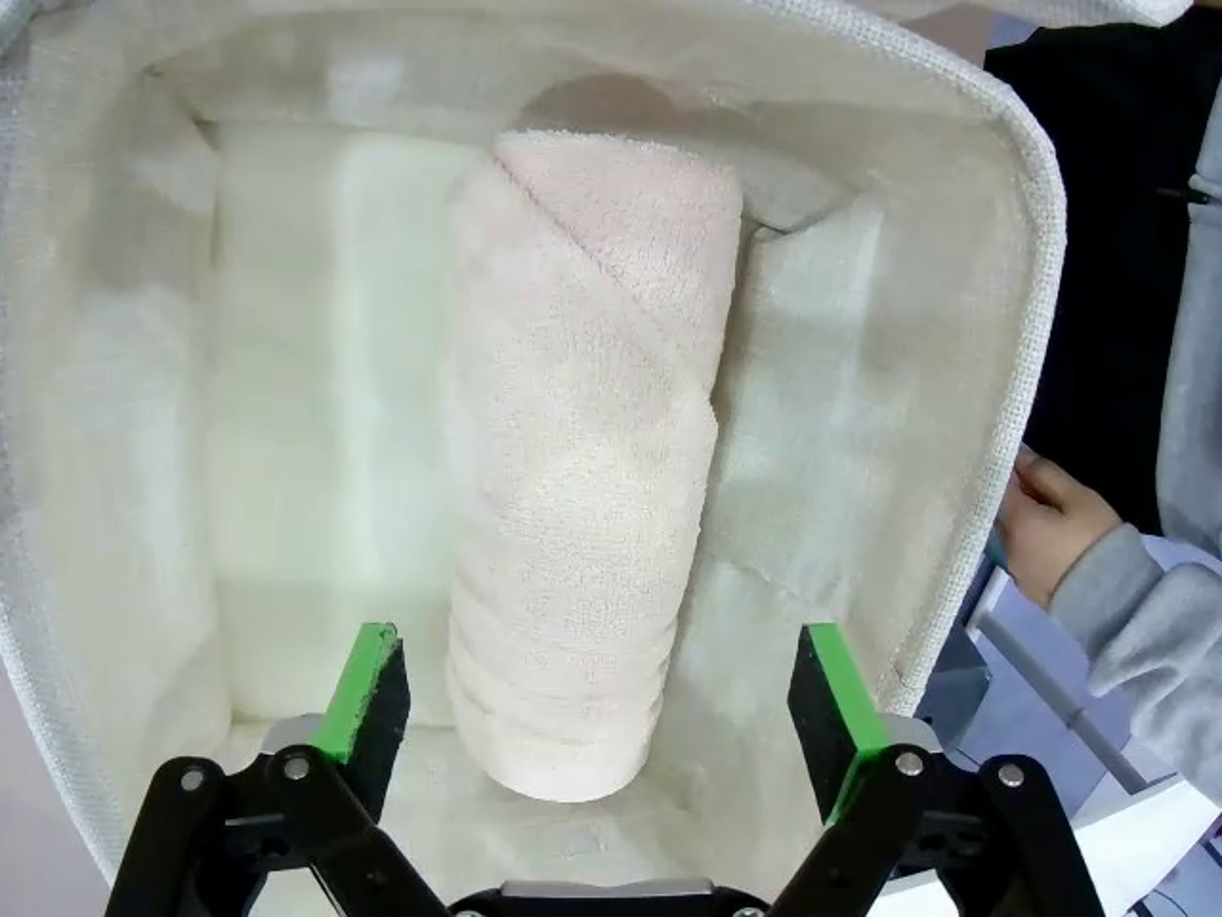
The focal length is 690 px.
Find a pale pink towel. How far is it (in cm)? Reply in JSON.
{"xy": [581, 459], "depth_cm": 17.0}
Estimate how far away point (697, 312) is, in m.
0.167
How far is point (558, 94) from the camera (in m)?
0.155
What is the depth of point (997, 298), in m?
0.135
